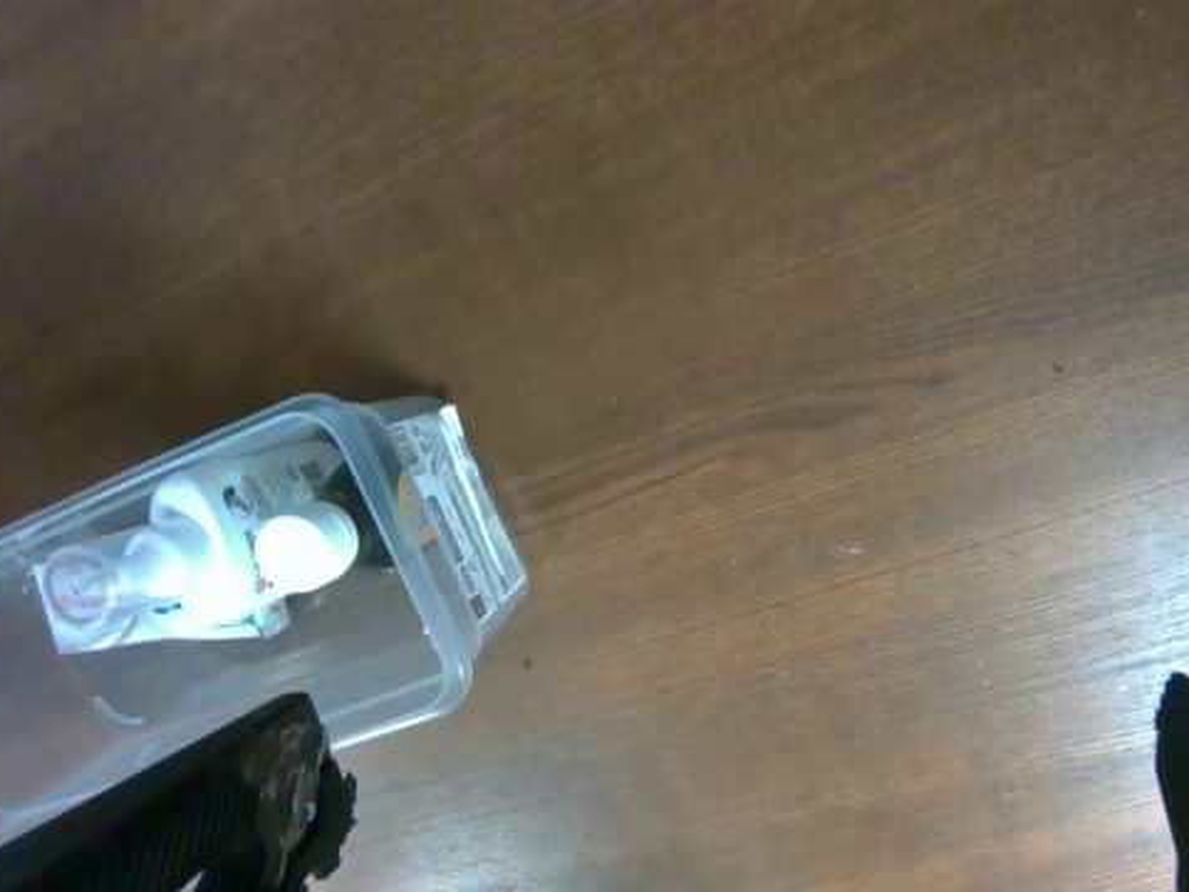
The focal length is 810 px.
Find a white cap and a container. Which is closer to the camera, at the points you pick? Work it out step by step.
White cap: pixel (305, 543), depth: about 28.6 cm
Container: pixel (48, 719), depth: about 47.6 cm
Comparison: 28.6 < 47.6
Closer: white cap
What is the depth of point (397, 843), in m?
0.451
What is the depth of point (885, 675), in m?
0.382
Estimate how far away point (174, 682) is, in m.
0.455
